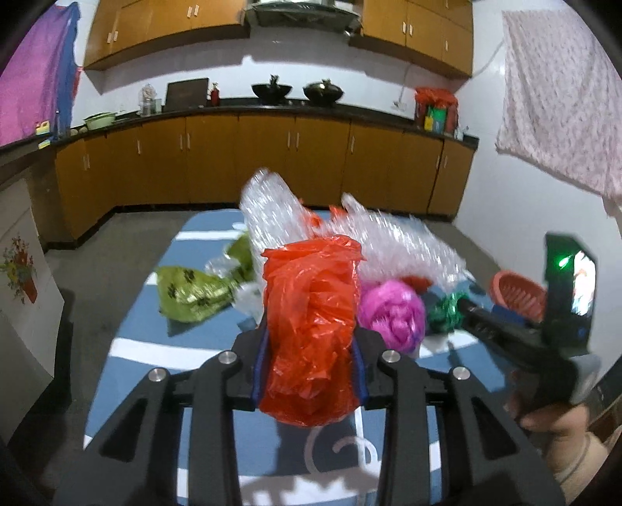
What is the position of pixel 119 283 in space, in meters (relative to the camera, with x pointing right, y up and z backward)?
(-0.984, -0.152, -0.935)

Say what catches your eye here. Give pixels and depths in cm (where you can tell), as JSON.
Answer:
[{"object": "yellow-green bag", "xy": [191, 296], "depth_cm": 25.6}, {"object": "pale cloth", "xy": [559, 101]}, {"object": "crumpled red plastic bag", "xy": [311, 327], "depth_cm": 9.2}]

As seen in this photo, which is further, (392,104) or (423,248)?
(392,104)

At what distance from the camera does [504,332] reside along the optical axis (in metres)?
0.123

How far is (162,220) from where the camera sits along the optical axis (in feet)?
4.972

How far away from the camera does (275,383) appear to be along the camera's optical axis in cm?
8.7

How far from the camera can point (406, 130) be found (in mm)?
1492

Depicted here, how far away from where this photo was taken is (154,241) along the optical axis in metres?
1.282

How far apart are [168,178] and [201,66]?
1107 mm

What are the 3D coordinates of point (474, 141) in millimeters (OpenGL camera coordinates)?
(1452, 995, -1556)

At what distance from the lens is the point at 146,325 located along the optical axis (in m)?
0.231

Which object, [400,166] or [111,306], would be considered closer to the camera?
[111,306]

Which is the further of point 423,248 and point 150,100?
point 150,100

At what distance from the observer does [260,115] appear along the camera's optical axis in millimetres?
1365

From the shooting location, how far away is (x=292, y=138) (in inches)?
58.09

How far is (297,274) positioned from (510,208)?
192.8 cm

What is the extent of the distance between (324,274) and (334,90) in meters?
1.816

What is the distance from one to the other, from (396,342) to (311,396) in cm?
16.7
